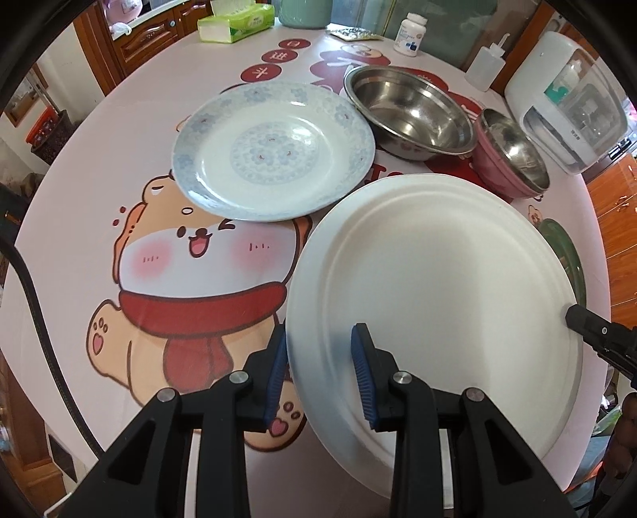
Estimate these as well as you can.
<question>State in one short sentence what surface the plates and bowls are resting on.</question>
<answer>They are on a round table with a pale pink, cartoon-printed top.</answer>
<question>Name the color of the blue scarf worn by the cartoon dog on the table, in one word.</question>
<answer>Red</answer>
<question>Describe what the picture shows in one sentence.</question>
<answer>Black gripper jaws reach over a round table holding a large white plate, a patterned plate, metal bowls and a few bottles, with a cartoon dog printed on the tabletop.</answer>
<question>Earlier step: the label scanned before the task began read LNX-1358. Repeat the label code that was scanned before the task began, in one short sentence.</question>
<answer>The scanned label code was LNX-1358.</answer>
<question>For this image, determine the depth of the white paper plate at pixel (x=433, y=279).</question>
<answer>14.8 centimetres</answer>
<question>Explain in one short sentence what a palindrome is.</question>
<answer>A palindrome is a word or phrase that reads the same forwards and backwards.</answer>
